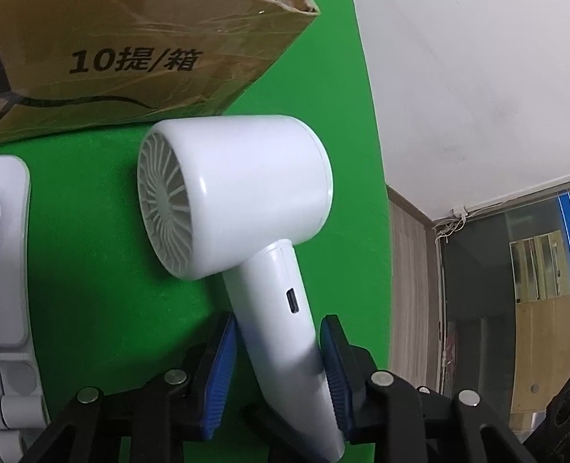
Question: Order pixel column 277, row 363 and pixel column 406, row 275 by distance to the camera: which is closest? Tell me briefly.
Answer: Should be pixel column 277, row 363.

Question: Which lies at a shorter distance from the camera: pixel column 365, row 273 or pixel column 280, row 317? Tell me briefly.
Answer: Pixel column 280, row 317 is the nearer one.

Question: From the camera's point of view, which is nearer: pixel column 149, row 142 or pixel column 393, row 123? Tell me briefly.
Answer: That's pixel column 149, row 142.

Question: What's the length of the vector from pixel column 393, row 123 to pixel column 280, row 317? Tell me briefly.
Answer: Roughly 1145 mm in a straight line.

